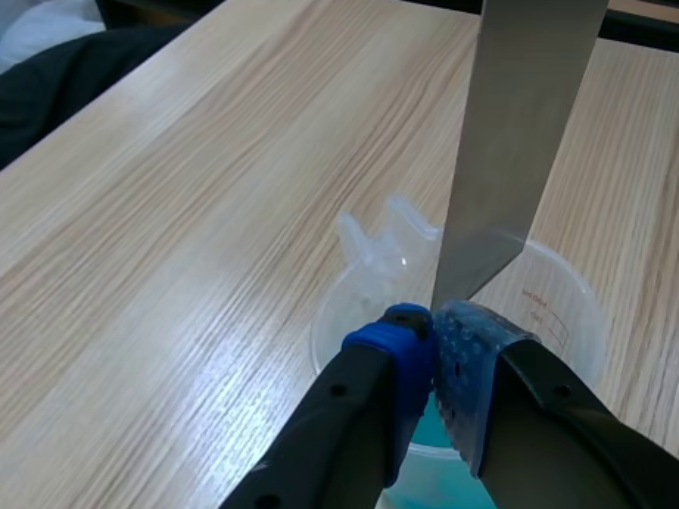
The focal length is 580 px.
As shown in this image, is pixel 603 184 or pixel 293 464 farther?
pixel 603 184

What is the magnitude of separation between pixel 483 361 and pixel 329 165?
0.294 metres

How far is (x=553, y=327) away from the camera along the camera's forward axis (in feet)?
0.648

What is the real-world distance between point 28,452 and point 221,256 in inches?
5.29

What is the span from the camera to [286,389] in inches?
10.69

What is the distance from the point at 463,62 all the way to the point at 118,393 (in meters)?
0.348

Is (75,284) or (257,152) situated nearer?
(75,284)

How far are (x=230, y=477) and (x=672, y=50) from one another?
19.37 inches

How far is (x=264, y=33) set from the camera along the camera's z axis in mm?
512

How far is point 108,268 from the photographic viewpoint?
0.335 metres

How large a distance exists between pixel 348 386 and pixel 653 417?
8.44 inches

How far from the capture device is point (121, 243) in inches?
13.67

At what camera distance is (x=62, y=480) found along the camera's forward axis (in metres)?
0.250

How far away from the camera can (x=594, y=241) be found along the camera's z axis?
320 mm

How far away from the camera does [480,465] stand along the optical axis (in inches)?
4.19

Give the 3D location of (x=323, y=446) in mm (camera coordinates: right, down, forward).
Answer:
(-2, 26, 76)

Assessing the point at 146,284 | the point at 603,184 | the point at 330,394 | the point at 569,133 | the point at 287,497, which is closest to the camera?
the point at 287,497

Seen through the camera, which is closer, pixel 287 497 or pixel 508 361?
pixel 287 497

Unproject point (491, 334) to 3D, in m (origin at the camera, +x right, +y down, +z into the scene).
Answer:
(0.028, 0.015, 0.105)

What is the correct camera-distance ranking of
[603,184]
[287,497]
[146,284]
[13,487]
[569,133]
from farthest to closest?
[569,133]
[603,184]
[146,284]
[13,487]
[287,497]

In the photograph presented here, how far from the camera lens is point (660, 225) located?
325 millimetres

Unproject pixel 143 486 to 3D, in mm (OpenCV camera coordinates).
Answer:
(-83, 99, 245)

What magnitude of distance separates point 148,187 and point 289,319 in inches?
5.73
